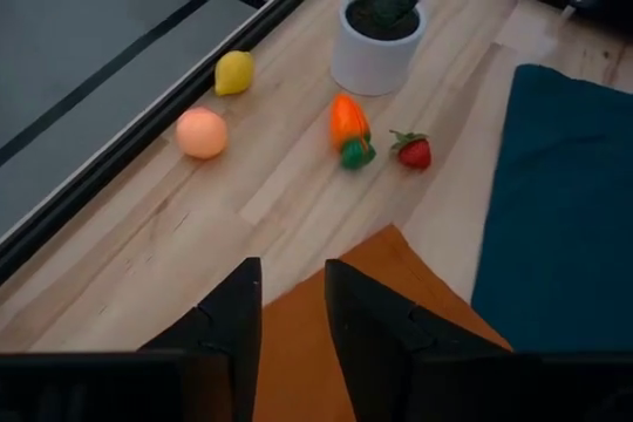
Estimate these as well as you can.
If this photo were flipped horizontally, left to right, would the red strawberry at [410, 147] be on the right or left side of the peach ball?
1. right 2. left
Answer: 2.
Which side of the lemon is the inner side, facing the red strawberry at [410, 147], in the image, left or right?
1. right 2. left
Answer: 1.
Which is nearer to bumping into the bottom border of the picture: the lemon or the red strawberry at [410, 147]?
1. the red strawberry 2. the lemon
Answer: 1.
Picture a shutter sliding up over the image from the bottom. Which gets covered first: the lemon or the red strawberry at [410, 147]?
1. the red strawberry 2. the lemon
Answer: 1.
